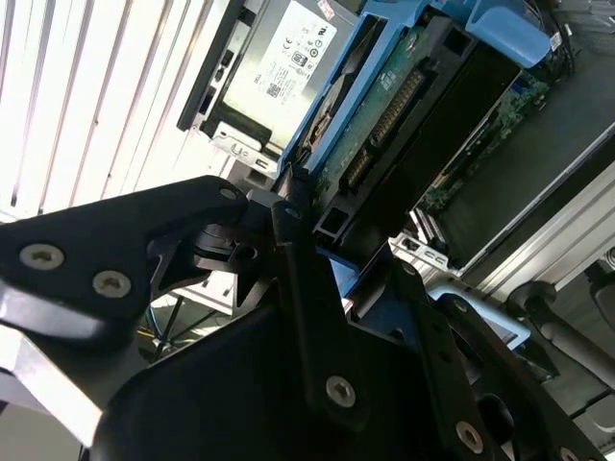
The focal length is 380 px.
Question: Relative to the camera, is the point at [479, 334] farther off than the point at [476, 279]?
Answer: No

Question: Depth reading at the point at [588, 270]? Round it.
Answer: 33 inches

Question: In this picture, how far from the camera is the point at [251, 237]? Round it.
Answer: 4 inches

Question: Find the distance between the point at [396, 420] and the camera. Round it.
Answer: 3 inches

